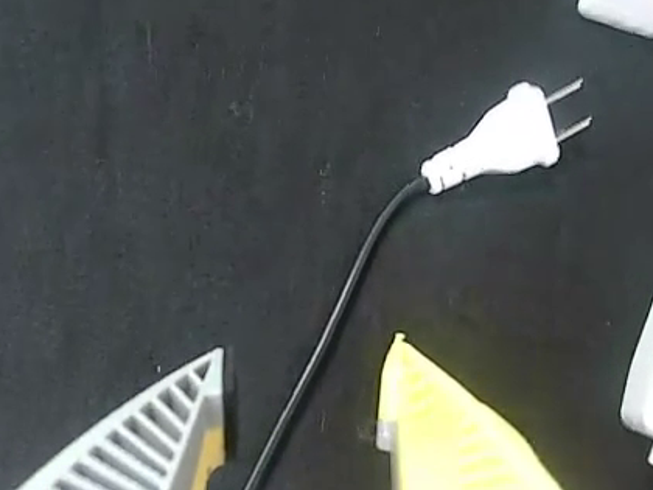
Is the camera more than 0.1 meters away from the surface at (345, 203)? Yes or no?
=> Yes
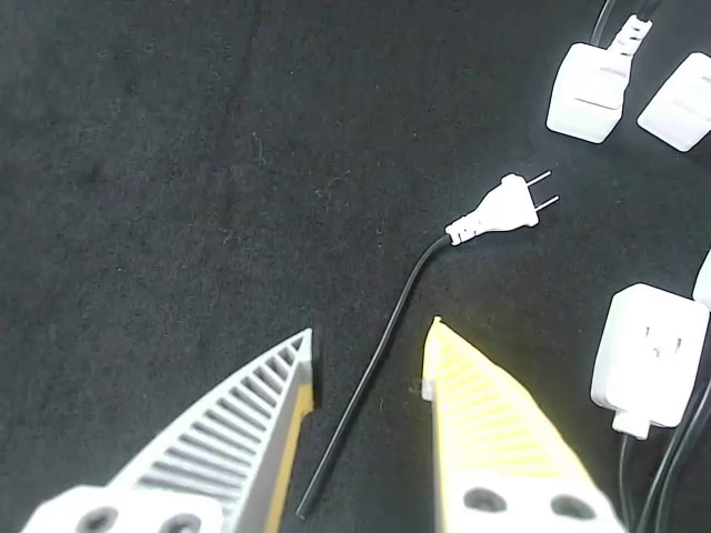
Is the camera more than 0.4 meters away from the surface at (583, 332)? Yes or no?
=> No
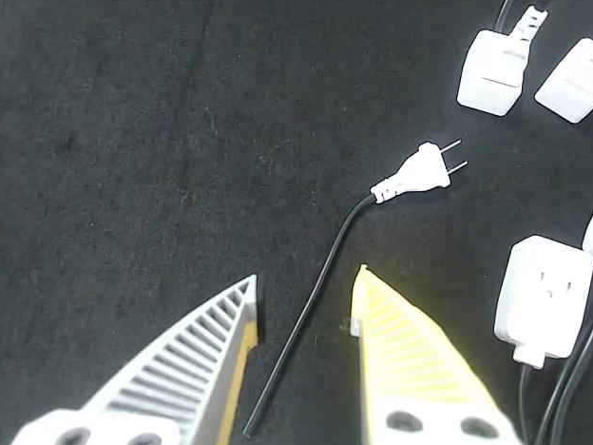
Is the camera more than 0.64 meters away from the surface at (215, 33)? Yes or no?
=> No
